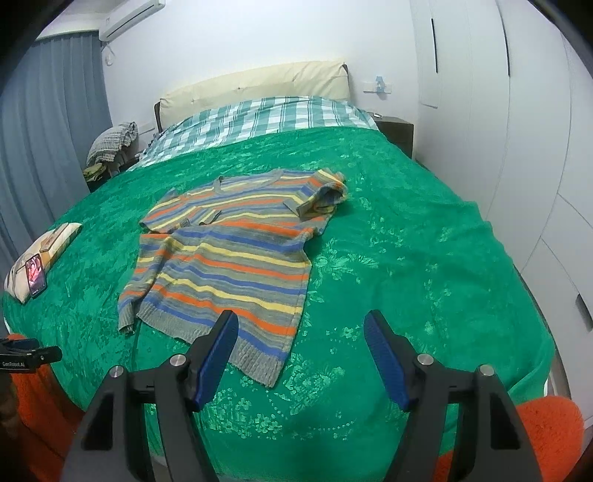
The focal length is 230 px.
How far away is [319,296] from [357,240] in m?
0.116

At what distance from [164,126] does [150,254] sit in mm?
1916

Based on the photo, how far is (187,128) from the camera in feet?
4.657

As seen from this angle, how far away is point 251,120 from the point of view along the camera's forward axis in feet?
4.216

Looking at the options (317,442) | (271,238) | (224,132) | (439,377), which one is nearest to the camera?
(439,377)

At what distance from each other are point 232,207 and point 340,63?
1.588 meters

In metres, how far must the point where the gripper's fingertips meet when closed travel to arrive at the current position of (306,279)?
0.154

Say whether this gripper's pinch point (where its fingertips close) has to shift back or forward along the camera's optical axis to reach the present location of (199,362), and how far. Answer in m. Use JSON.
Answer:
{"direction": "back", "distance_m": 0.059}

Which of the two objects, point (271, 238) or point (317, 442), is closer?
point (317, 442)

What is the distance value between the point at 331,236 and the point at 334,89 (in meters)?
1.550

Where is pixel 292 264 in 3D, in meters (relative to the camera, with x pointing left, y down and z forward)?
(0.007, 0.016, 0.305)

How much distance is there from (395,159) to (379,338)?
0.616 metres

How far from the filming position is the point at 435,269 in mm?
264

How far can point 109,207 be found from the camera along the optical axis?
2.084 feet

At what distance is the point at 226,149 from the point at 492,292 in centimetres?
108.8

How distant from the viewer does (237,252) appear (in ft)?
1.090

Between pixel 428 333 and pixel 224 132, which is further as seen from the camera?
pixel 224 132

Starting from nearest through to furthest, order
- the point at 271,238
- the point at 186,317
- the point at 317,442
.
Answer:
the point at 317,442 < the point at 186,317 < the point at 271,238

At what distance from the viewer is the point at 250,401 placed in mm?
177

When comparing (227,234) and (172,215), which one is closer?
(227,234)

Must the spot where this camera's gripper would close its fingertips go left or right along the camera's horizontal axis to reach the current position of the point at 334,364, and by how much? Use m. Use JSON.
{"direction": "right", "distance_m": 0.033}

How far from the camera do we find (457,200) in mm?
379

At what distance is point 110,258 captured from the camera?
373 millimetres

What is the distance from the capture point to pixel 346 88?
1.350m

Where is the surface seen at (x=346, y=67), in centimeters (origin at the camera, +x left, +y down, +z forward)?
(-35.4, -137.4, 126.7)

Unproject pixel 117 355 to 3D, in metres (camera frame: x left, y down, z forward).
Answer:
(0.237, 0.133, 0.208)

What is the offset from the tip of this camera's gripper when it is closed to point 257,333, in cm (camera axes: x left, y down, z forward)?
(4.4, 4.8, 10.1)
